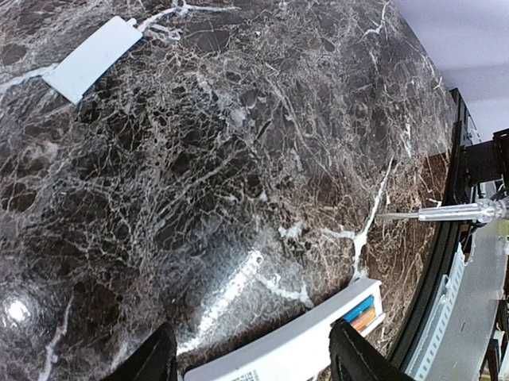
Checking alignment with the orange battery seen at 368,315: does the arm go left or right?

Right.

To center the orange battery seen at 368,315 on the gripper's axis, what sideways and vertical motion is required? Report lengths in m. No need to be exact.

Right by 0.08 meters, down by 0.06 meters.

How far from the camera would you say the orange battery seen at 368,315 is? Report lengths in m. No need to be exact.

Approximately 0.17 meters.

